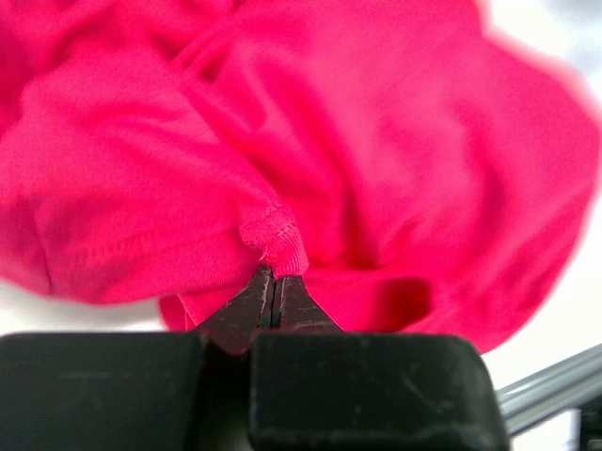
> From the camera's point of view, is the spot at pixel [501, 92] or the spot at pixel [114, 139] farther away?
the spot at pixel [501, 92]
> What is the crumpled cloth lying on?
A white surface
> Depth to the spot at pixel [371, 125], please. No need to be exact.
16 cm
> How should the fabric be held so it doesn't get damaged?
Grip it gently, without yanking
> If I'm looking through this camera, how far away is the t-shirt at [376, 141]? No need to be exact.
16 cm
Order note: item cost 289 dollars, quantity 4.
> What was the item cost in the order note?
The item cost was 289 dollars.
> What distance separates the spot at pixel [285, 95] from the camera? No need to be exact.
15 cm
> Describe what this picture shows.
A black gripper is pinching a piece of bright pinkish-red fabric that lies crumpled over a white surface, with a grey metal bar at the lower right.
